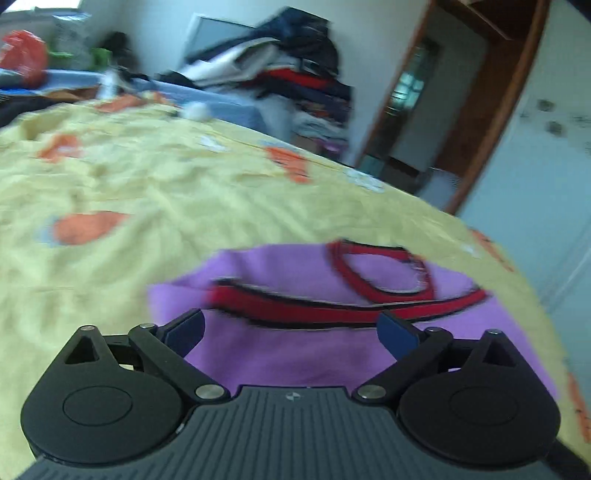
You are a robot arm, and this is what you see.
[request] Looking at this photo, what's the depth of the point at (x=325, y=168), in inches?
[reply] 22.5 in
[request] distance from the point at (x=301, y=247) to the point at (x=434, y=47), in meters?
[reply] 3.108 m
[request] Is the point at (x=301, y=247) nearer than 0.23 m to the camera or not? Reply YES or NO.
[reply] NO
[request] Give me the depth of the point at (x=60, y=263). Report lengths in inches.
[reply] 6.8 in
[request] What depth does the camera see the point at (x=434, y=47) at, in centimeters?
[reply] 202.3 cm
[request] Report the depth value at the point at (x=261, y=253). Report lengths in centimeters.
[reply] 26.7 cm
